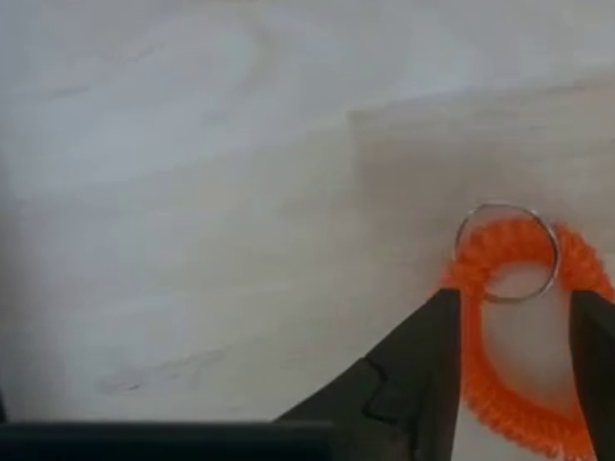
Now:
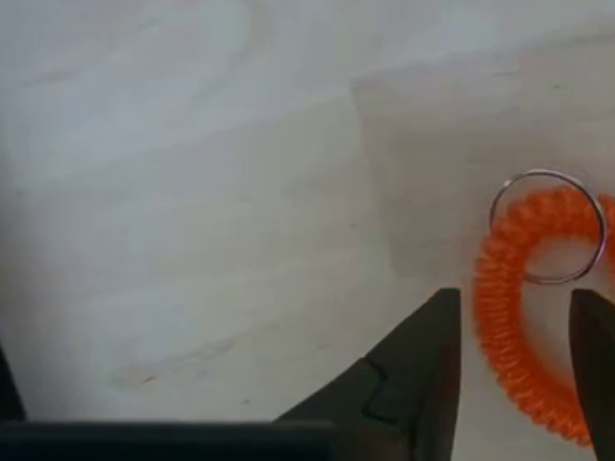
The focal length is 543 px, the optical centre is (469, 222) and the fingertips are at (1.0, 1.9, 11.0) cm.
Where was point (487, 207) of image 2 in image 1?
[453, 235]
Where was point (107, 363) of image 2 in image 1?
[95, 370]
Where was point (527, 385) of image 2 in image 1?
[485, 396]
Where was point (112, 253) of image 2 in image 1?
[106, 264]
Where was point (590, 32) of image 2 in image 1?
[565, 81]
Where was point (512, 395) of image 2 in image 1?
[473, 407]
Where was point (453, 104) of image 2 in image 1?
[437, 139]
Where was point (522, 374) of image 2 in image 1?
[481, 387]
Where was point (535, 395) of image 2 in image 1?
[493, 405]
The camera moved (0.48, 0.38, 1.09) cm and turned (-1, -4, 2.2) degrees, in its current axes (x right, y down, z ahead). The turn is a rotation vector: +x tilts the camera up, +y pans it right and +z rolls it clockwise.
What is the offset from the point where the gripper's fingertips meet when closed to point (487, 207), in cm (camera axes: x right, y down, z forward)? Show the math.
In image 1: (453, 235)
Lens distortion: small
Corrected for the turn = (453, 235) rotated by (1, 4, -2.2) degrees = (491, 225)
Parallax in y = 225 - 207 = 18 px
Pixels from centre = 225 - 222 = 3 px
Depth = (focal length * move down - pixels from centre * move ahead) / parallax = (543 * 0.38 - 3 * 1.09) / 18 = (206.34 - 3.27) / 18 = 203.07 / 18 = 11.3 cm
Right of the camera = (x - centre x) * depth / focal length = (487 - 469) * 11.3 / 543 = 0.4 cm
Down from the camera = (y - centre y) * depth / focal length = (207 - 222) * 11.3 / 543 = -0.3 cm
From the fingertips = (right, down, depth) - fingertips = (0.4, -0.3, 11.3) - (1.0, 1.9, 11.0) = (-0.6, -2.2, 0.3) cm
Between the fingers? no
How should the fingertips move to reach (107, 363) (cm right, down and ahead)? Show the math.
In image 1: (95, 370)
Lens distortion: small
Corrected for the turn = (95, 370) rotated by (1, 4, -2.2) degrees = (155, 367)
Parallax in x = 155 - 107 = 48 px
Pixels from centre = 155 - 469 = -314 px
Depth = (focal length * move right - pixels from centre * move ahead) / parallax = (543 * 0.48 - (-314) * 1.09) / 48 = (260.64 - (-342.26)) / 48 = 602.9 / 48 = 12.6 cm
Right of the camera = (x - centre x) * depth / focal length = (107 - 469) * 12.6 / 543 = -8.4 cm
Down from the camera = (y - centre y) * depth / focal length = (363 - 222) * 12.6 / 543 = 3.3 cm
From the fingertips = (right, down, depth) - fingertips = (-8.4, 3.3, 12.6) - (1.0, 1.9, 11.0) = (-9.4, 1.4, 1.6) cm
Between the fingers? no
